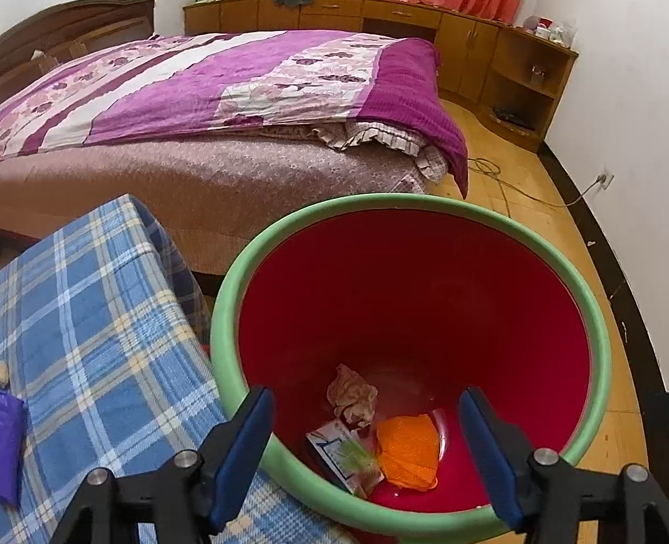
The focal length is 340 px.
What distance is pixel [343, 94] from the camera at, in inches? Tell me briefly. Pixel [343, 94] appears at a camera distance of 22.0 inches.
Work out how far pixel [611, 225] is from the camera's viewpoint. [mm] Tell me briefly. From where the picture was taken, pixel [611, 225] is about 1053 millimetres away.
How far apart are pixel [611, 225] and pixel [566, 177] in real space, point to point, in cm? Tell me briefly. Pixel [611, 225] and pixel [566, 177] are 54.2 centimetres apart.
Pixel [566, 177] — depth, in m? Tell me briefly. Measured from the camera, pixel [566, 177] is 1.473 metres away.
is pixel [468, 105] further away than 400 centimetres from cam nope
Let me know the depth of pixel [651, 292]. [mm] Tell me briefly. Looking through the camera, pixel [651, 292] is about 764 millimetres away.
